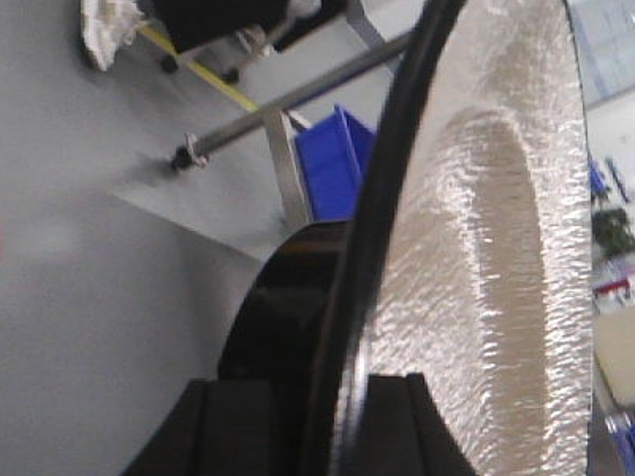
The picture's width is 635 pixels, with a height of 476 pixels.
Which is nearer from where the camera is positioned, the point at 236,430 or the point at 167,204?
the point at 236,430

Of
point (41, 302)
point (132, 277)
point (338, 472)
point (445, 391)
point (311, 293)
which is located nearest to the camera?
point (338, 472)

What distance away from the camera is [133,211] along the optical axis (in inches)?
79.46

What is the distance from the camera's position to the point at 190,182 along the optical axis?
92.56 inches

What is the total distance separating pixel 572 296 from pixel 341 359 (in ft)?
0.536

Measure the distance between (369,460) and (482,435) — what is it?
0.129 metres

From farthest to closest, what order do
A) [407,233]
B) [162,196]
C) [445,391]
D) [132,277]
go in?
[162,196]
[132,277]
[445,391]
[407,233]

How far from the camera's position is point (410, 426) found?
0.320ft

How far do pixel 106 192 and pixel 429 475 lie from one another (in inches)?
76.25

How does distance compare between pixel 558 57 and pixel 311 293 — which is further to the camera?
pixel 558 57

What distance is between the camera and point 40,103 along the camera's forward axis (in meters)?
1.815

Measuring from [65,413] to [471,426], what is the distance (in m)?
1.490

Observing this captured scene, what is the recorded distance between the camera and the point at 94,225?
185.1cm

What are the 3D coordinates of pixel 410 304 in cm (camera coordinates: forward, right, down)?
(17.0, 2.0, 1.5)

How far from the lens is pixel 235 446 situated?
0.306ft

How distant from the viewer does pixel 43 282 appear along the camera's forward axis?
5.363ft

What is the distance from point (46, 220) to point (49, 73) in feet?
1.344

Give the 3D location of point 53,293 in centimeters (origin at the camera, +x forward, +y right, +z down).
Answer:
(164.9, -56.3, 11.9)

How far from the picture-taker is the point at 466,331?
19.3 centimetres

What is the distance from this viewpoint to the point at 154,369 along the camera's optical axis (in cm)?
185.9

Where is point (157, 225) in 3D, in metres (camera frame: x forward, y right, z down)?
(2.102, -0.435, -0.034)

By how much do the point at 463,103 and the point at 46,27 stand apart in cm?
196.6

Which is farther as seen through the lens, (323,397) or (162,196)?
(162,196)
